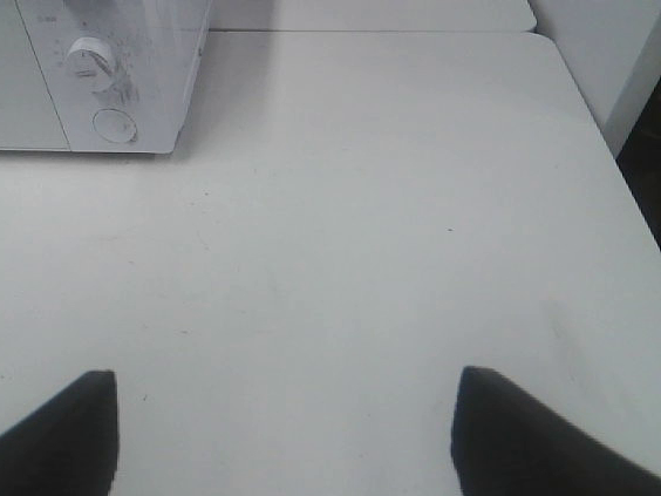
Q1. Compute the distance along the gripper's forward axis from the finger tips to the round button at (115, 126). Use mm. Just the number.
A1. 410

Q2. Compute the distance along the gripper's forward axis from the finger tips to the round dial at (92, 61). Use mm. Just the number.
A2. 361

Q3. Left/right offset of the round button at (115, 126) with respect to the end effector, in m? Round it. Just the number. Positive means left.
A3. 0.14

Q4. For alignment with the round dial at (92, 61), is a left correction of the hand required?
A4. Yes.

